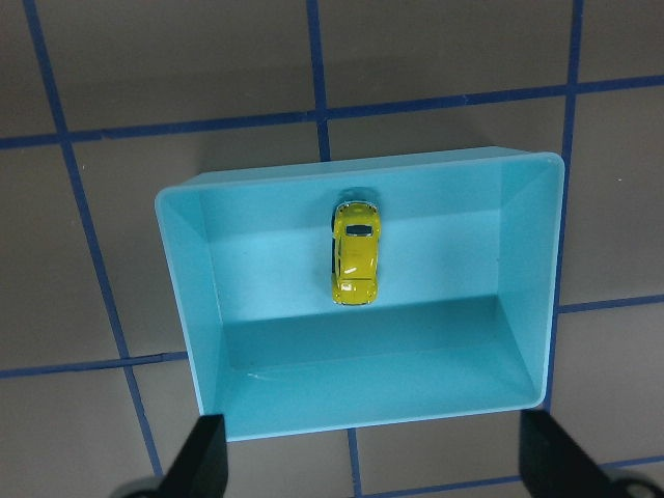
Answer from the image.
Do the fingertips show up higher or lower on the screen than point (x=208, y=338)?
In the picture, the fingertips appear lower than point (x=208, y=338).
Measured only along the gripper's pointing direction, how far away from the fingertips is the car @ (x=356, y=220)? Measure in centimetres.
I'd say 30.6 centimetres.
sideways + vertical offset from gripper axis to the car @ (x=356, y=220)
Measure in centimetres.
It's 0.8 centimetres right and 5.8 centimetres up in the gripper's frame.
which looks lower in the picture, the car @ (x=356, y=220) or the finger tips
In the picture, the finger tips appear lower than the car @ (x=356, y=220).
